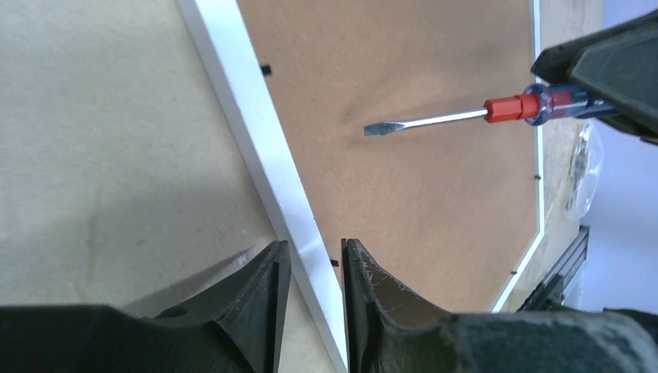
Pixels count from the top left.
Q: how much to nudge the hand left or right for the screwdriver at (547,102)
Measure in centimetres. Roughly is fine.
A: 10 cm to the right
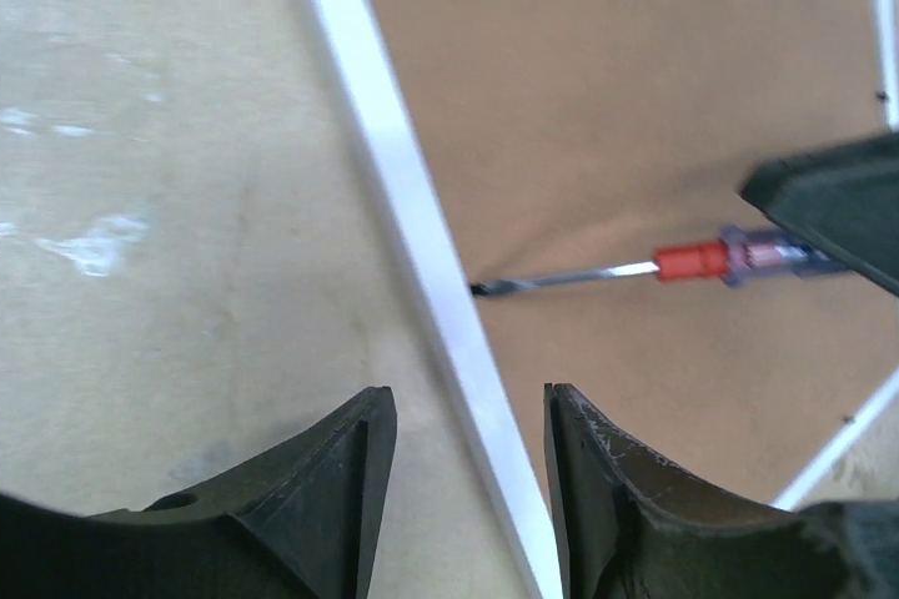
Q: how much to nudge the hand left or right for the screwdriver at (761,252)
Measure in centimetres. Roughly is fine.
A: 9 cm to the right
